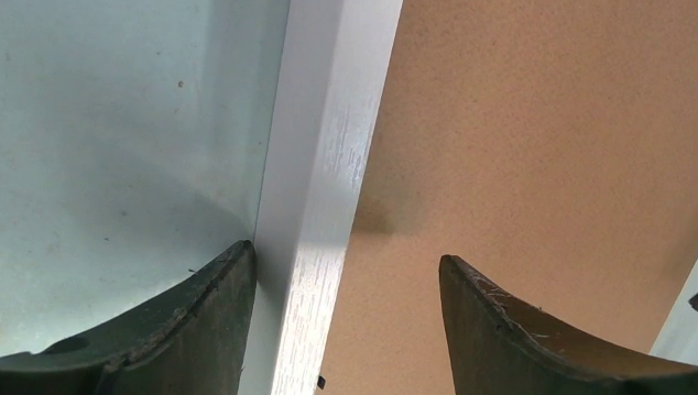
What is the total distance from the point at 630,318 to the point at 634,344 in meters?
0.04

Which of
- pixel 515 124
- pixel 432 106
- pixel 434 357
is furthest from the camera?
pixel 434 357

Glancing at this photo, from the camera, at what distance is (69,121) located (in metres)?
0.11

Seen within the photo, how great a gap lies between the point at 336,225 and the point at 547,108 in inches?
4.26

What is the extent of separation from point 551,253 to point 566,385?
0.19 metres

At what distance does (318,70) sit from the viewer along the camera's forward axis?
0.391ft

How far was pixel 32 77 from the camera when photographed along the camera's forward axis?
10.4cm

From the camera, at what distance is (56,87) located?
107 millimetres

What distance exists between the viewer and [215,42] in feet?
0.40

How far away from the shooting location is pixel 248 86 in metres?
0.13

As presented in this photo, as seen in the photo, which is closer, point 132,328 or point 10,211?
point 132,328

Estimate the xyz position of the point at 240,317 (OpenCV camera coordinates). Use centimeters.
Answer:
(-2.8, 3.1, 12.2)

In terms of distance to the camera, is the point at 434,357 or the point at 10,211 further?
the point at 434,357

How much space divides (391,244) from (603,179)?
12.4 cm

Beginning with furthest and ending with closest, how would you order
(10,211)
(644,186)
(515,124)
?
1. (644,186)
2. (515,124)
3. (10,211)

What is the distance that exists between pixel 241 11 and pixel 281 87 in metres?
0.02

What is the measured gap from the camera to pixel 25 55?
0.334ft

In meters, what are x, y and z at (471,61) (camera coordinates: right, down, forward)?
(0.041, -0.046, 0.159)

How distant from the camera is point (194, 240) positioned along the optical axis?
140 millimetres

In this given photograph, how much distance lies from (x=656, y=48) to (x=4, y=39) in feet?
0.79

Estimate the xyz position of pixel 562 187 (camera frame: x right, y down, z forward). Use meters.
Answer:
(0.097, -0.004, 0.214)

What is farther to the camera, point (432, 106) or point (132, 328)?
point (432, 106)

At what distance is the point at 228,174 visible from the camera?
0.454 feet
